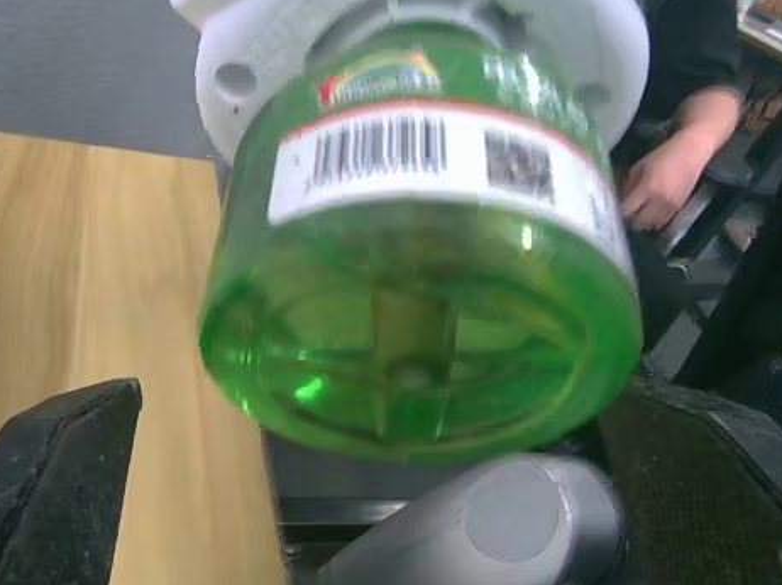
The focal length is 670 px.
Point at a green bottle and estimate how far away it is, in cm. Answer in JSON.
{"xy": [422, 291], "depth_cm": 7.4}
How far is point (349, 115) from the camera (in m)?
0.075
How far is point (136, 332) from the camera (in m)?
0.386
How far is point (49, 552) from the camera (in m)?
0.068
